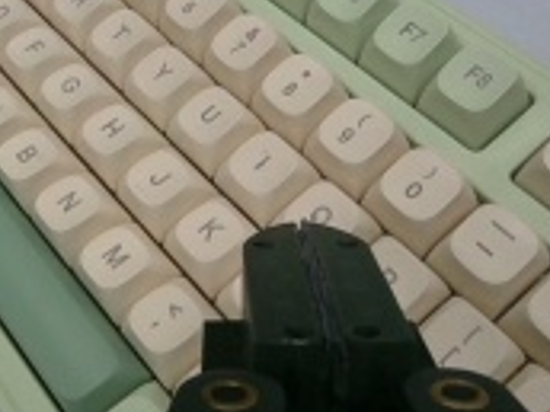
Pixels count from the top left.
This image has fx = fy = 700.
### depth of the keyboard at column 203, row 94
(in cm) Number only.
16.6

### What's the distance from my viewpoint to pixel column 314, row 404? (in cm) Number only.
7.5

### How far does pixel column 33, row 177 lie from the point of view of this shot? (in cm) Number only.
15.9

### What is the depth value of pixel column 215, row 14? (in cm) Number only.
17.5

